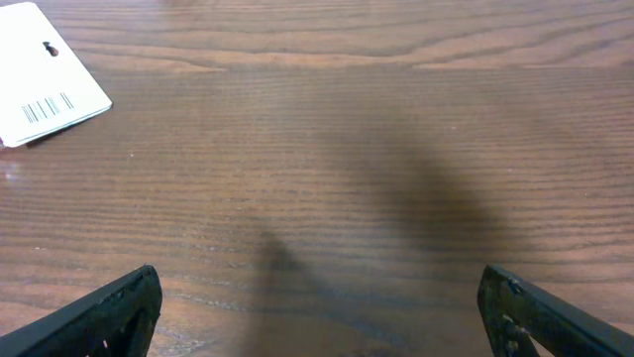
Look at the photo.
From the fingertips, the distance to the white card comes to 9.8 in.
